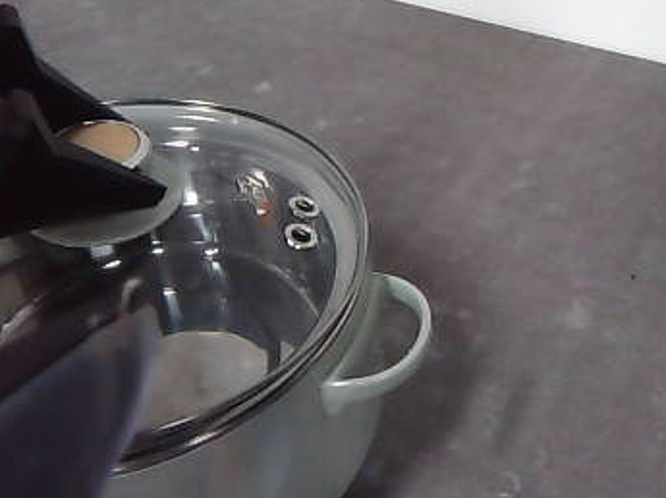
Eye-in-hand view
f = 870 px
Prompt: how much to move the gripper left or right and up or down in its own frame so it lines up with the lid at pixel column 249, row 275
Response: To center the lid at pixel column 249, row 275 on the tool axis, the gripper moves 12.2 centimetres left and 18.5 centimetres down.

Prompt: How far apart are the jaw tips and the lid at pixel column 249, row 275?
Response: The fingertips are 39.5 centimetres from the lid at pixel column 249, row 275.

